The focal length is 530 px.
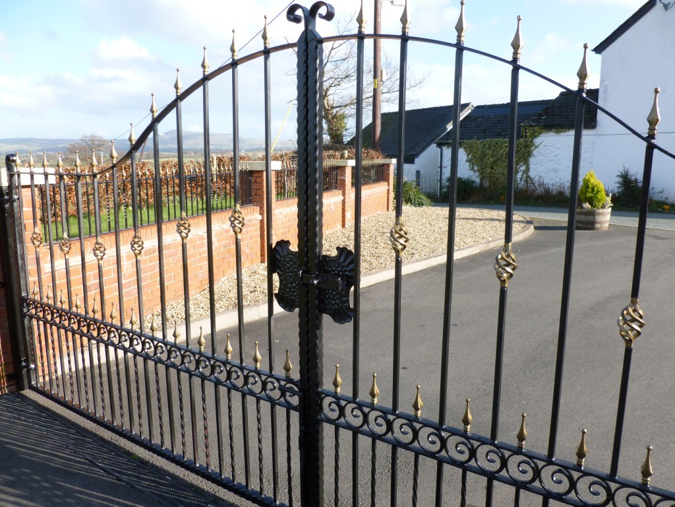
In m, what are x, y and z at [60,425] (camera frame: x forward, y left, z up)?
(4.13, 2.17, -1.35)

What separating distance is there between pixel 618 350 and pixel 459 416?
2676mm

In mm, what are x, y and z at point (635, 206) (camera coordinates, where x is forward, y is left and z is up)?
(19812, -11209, 1771)

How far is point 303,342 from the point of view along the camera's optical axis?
2695 millimetres

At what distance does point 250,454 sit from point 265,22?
2806 millimetres

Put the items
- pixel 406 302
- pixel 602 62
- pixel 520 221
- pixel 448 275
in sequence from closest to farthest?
pixel 448 275 → pixel 406 302 → pixel 520 221 → pixel 602 62

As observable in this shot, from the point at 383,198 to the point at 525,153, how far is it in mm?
10630

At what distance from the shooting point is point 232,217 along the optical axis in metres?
2.85

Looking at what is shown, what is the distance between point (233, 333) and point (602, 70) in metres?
21.8

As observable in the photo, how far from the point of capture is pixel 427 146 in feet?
90.6

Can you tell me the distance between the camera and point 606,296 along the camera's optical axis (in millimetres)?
8250

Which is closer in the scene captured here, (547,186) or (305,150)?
(305,150)

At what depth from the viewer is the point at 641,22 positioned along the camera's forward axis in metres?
20.4

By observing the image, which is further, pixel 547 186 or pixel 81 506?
pixel 547 186

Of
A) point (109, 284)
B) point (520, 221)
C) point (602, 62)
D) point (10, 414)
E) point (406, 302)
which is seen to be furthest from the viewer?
point (602, 62)

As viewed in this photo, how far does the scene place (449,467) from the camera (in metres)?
3.65

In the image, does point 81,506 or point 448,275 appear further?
point 81,506

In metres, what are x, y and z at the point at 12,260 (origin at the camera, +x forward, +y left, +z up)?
(4.41, 2.72, -0.06)

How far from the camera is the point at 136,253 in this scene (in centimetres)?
338

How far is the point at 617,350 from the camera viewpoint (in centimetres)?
593

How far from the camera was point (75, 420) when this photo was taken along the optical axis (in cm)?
425

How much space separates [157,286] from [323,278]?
4.88m

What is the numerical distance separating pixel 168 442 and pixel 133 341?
906 millimetres
